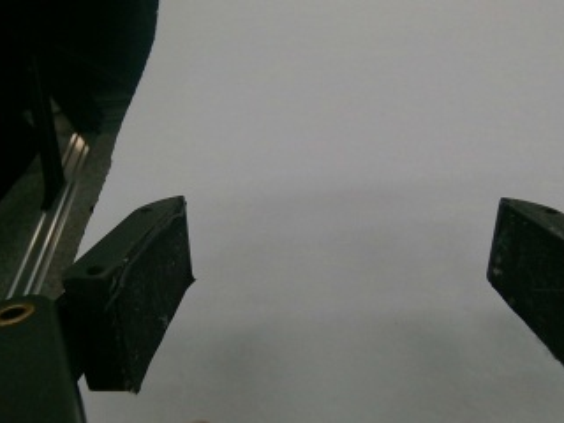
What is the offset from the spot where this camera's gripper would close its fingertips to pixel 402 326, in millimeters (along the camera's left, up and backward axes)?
(-28, -36, -25)

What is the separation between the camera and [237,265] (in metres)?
0.164

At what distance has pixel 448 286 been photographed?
0.144m

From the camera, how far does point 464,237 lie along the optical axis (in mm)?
156

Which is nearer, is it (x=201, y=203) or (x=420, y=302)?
(x=420, y=302)

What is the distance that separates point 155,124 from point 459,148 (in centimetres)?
16.7

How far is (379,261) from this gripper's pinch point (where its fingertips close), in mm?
52

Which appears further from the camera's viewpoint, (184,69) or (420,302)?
(184,69)

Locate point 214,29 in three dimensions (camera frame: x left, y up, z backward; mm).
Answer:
(49, 132, -277)

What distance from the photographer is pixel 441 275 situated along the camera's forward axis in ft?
0.484

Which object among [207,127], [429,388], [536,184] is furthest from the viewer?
[207,127]

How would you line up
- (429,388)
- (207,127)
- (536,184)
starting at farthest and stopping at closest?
(207,127), (536,184), (429,388)

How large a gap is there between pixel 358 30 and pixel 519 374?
0.726ft

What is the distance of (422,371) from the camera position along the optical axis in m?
0.127

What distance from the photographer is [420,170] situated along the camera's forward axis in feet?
0.589

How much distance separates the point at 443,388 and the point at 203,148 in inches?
6.19

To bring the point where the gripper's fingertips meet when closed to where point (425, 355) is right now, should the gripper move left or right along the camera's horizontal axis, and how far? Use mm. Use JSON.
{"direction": "right", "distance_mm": 34}

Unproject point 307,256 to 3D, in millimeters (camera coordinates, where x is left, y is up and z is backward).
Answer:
(-11, -19, -161)

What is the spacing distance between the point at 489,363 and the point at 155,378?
11.6 centimetres

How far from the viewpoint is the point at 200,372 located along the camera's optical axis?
5.42 inches

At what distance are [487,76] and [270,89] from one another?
125 millimetres

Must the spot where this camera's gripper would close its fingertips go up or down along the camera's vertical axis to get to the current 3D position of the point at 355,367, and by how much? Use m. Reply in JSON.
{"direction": "down", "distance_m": 0.048}

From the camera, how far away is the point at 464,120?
0.194 metres

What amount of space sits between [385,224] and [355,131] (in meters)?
0.060

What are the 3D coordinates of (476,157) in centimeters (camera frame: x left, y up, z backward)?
(-9.4, 2.6, -17.9)

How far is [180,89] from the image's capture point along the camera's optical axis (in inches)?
9.51

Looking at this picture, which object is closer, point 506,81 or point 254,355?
point 254,355
